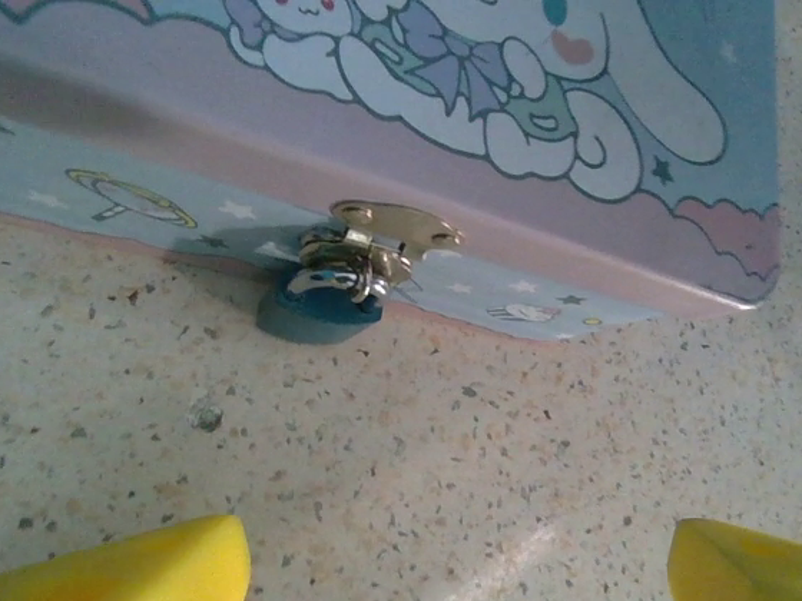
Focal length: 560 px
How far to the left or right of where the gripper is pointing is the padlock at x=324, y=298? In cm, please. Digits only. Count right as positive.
-2.9
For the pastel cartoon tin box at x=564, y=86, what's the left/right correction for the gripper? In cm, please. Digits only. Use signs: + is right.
+1.9
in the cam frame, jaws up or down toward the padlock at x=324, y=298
up
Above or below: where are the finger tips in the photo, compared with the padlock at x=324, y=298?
below
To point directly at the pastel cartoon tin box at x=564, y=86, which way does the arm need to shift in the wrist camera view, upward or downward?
up
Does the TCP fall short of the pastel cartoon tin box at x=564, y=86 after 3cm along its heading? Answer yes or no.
yes
